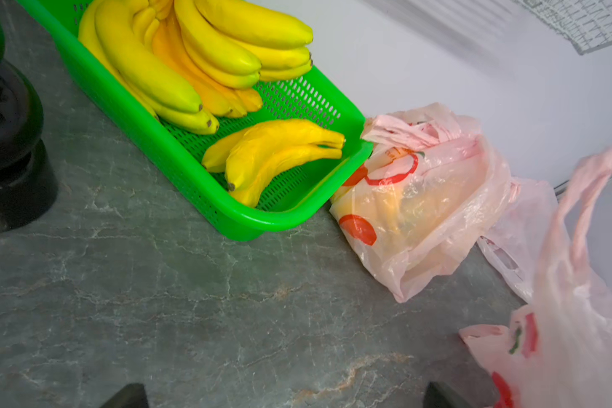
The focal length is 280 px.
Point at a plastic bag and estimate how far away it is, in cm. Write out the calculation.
Position in the image: (414, 208)
Edges: (348, 240), (487, 141)
Size in pixels = sqrt((487 - 348)**2 + (240 - 141)**2) = 171 px
True size ~ 20.6 cm
Distance from the camera = focal length * true size / size in pixels = 280 * 20.6 / 171 = 33.7 cm
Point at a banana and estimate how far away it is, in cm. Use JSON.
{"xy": [248, 22], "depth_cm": 32.3}
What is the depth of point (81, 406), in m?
0.21
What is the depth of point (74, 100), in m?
0.33
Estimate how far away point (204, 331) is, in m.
0.27
